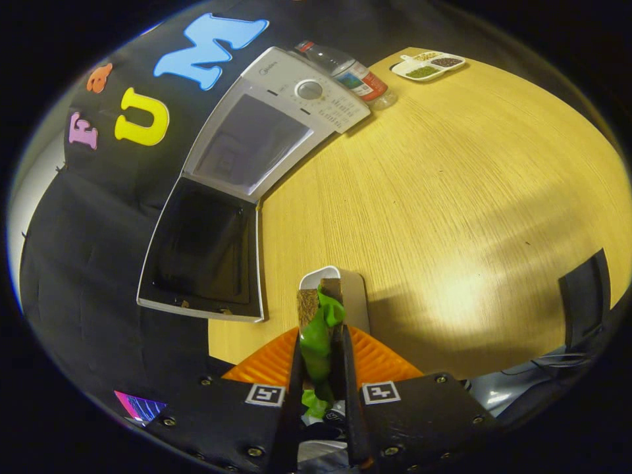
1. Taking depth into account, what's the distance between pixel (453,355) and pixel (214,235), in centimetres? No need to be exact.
It comes to 44 centimetres.
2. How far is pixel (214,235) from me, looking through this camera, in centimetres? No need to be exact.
The camera is 40 centimetres from pixel (214,235).
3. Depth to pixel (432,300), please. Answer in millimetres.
I'd say 179 millimetres.
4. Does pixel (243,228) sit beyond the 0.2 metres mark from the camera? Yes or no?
Yes.
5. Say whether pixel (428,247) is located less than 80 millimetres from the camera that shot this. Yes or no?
No.
